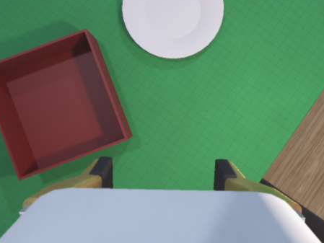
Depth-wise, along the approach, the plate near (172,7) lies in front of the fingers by 14 in.
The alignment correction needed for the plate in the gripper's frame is 1 in right and 6 in up.
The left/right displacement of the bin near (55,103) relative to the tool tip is 8 in left.
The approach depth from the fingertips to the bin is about 12 in.
